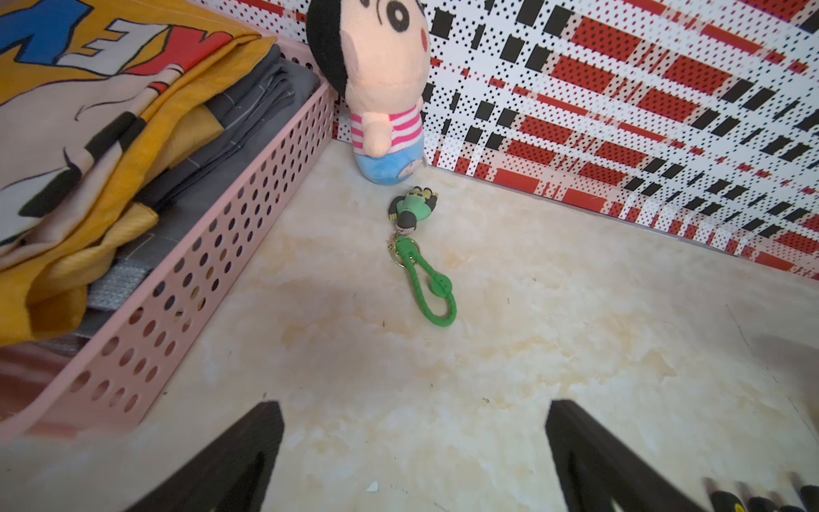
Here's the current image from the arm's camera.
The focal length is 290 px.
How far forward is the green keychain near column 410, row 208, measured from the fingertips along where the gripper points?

224 mm

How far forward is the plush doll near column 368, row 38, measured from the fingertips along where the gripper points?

196 mm

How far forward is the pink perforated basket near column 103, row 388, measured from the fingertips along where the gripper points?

31 mm

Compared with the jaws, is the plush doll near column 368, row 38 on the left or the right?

left

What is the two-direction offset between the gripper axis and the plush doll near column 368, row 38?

left 34 mm / up 125 mm

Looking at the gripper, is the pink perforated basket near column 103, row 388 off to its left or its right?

left

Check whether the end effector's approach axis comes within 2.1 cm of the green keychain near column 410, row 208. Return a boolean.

true

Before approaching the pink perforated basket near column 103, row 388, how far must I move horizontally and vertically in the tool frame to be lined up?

left 145 mm / down 25 mm

